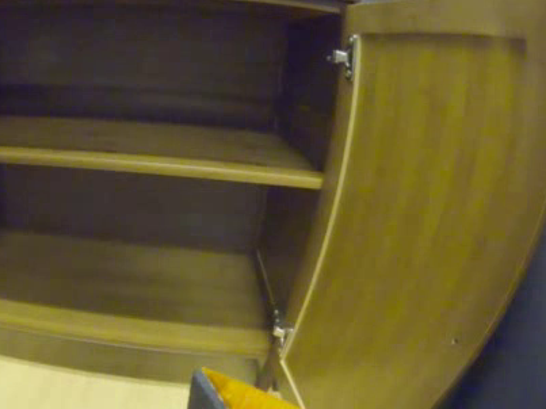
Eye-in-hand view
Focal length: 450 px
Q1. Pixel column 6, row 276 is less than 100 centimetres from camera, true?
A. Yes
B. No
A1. A

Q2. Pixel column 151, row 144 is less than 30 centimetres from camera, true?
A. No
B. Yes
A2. A

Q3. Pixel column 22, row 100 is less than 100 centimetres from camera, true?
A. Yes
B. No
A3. A

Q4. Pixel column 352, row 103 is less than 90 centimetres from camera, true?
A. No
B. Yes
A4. B

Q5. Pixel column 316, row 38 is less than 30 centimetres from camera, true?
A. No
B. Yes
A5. A

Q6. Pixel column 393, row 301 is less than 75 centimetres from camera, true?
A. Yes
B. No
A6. A

